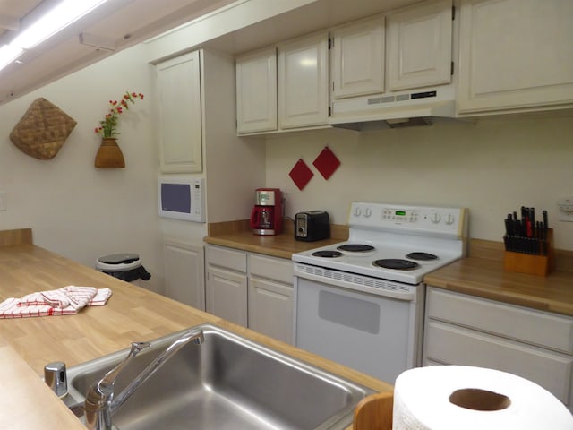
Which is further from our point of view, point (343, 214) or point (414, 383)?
point (343, 214)

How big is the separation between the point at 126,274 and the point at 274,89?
1.58m

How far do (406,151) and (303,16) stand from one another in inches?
39.7

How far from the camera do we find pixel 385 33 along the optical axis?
2.16m

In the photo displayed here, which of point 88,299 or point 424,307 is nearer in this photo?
point 88,299

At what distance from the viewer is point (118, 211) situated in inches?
119

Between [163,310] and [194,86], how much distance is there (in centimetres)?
197

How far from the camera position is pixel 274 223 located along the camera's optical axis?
295cm

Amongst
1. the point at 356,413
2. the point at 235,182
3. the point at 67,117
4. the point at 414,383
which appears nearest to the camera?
the point at 414,383

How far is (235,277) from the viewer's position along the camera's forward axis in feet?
8.89

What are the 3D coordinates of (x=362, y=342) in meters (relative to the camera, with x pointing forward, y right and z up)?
(1.95, 0.37, -0.63)

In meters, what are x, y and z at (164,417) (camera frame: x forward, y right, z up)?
(1.06, -0.33, -0.54)

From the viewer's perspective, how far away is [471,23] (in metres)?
1.88

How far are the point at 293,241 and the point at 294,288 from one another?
1.70 feet

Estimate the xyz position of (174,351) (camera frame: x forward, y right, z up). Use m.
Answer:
(0.81, -0.23, -0.28)

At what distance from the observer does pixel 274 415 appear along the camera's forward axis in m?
1.05

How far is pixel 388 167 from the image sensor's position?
8.45 feet

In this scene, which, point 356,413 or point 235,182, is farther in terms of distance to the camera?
point 235,182

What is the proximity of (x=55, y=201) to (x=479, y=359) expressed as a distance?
8.79 ft

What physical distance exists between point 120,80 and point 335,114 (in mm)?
1651

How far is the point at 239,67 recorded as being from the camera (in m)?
2.94

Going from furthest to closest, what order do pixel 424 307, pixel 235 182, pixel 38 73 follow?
pixel 235 182
pixel 424 307
pixel 38 73

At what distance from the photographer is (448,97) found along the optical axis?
1.99 metres
